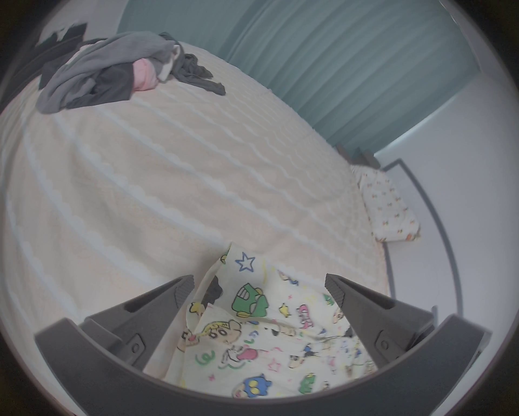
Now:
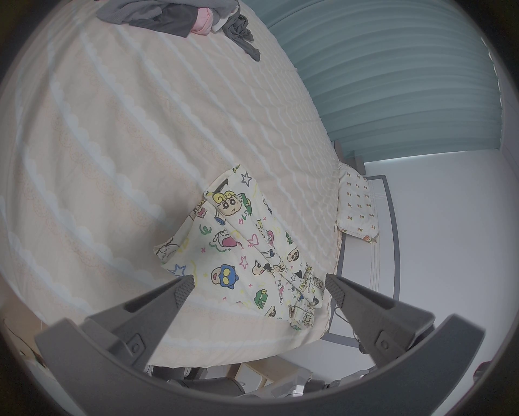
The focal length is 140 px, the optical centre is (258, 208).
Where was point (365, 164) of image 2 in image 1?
[375, 156]
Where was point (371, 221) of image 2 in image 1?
[407, 216]
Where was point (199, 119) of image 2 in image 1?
[158, 200]
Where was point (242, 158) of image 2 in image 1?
[235, 228]
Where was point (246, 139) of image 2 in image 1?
[233, 198]
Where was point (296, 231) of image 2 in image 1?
hidden
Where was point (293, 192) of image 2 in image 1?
[318, 233]
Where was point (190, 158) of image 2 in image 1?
[155, 266]
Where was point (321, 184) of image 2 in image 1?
[343, 202]
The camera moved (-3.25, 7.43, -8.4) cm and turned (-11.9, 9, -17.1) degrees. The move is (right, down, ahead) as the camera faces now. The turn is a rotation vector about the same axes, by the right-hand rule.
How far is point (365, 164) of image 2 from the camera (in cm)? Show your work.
Same point in image 1: (375, 156)
Lens distortion: too large to triangulate
Depth ≈ 135.0 cm
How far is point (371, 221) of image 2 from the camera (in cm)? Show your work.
Same point in image 1: (407, 216)
Lens distortion: too large to triangulate
Depth ≈ 87.9 cm
